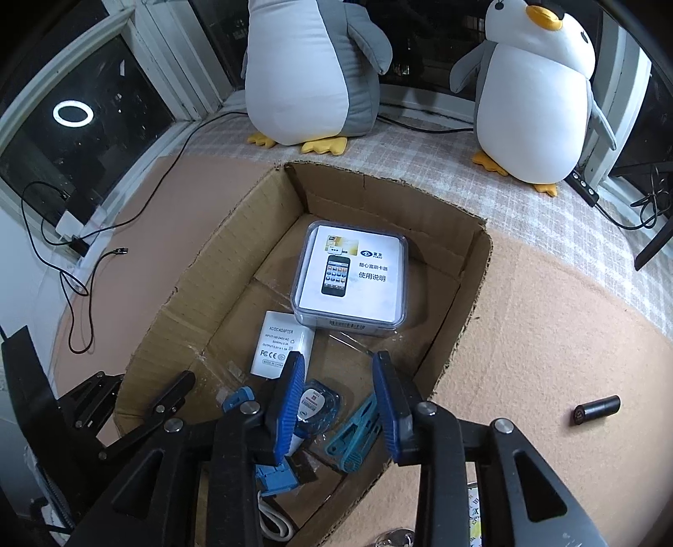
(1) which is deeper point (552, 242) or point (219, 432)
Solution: point (552, 242)
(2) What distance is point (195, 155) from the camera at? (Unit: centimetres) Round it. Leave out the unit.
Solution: 36
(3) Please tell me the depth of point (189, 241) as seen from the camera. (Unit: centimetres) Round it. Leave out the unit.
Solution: 27
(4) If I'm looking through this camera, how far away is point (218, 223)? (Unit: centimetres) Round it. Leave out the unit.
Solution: 27
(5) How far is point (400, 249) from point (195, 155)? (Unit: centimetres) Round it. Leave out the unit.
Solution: 41
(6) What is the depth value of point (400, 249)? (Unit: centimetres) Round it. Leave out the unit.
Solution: 17
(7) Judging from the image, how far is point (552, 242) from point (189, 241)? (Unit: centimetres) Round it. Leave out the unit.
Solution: 39
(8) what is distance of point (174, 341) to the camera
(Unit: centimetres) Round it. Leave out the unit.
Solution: 17
